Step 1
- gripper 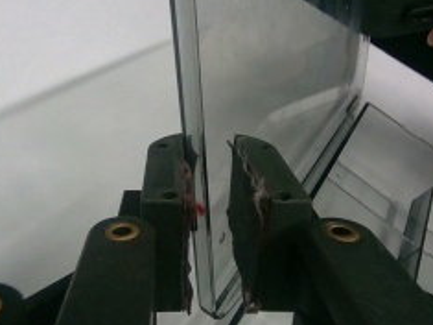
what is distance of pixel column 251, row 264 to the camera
about 8.5cm
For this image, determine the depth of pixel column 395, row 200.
about 26.3cm
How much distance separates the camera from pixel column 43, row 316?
about 6.3cm
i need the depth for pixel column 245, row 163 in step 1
about 9.4cm
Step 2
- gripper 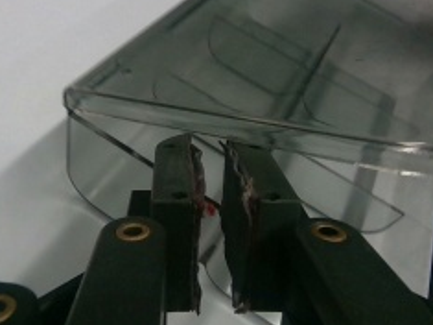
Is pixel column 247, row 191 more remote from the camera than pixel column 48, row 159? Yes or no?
no
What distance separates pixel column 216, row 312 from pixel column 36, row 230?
about 7.2cm
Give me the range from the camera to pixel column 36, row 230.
about 14.0cm
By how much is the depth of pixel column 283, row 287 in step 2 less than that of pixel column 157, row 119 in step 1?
14.5cm
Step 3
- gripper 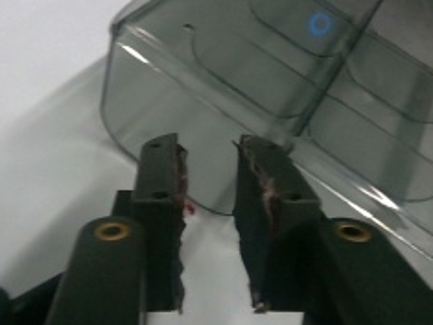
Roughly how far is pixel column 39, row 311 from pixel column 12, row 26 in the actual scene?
about 13.9cm
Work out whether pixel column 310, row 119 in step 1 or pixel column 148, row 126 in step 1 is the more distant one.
pixel column 148, row 126 in step 1
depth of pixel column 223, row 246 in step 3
about 13.8cm
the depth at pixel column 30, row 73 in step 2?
about 18.3cm
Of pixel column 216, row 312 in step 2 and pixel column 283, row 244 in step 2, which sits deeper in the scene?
pixel column 216, row 312 in step 2
